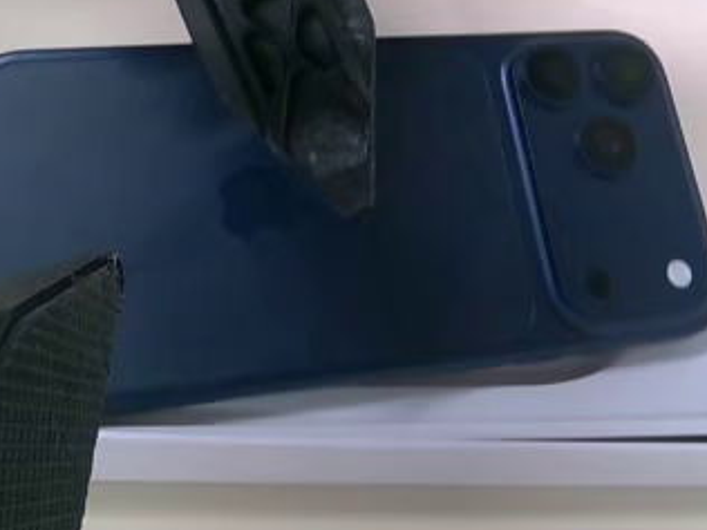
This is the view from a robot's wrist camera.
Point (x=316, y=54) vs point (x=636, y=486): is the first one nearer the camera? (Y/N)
Y
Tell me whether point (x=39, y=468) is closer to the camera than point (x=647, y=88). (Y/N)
Y
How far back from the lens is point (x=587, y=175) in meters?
around 0.192 meters
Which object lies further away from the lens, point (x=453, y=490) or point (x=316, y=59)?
point (x=453, y=490)
